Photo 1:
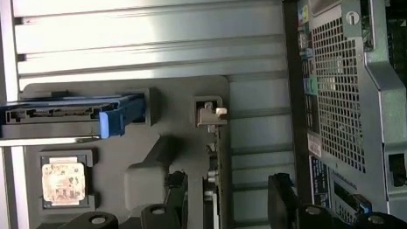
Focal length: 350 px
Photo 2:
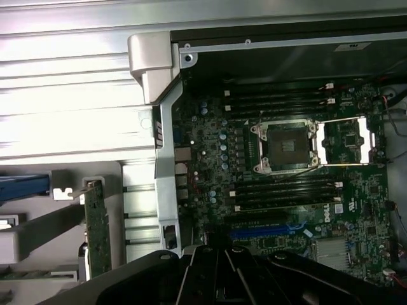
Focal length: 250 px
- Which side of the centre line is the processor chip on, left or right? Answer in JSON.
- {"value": "right"}
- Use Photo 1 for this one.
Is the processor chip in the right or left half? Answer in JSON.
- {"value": "left"}
